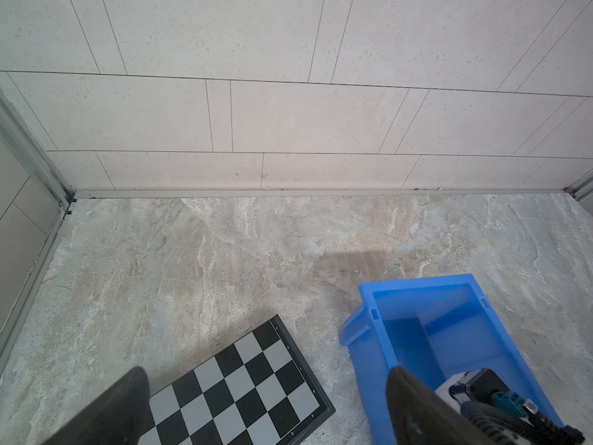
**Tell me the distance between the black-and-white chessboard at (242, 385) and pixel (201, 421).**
~0.053 m

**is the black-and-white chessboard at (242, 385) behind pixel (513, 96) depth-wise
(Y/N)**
N

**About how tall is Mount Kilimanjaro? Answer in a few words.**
About 5,895 metres

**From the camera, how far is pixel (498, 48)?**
~0.403 m

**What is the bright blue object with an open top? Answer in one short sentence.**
It is a blue plastic storage bin.

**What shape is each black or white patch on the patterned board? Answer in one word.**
Square

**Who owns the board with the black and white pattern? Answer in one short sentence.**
I can't tell from the photo who owns the board.

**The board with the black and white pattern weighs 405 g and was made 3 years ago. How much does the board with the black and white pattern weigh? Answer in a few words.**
405 g

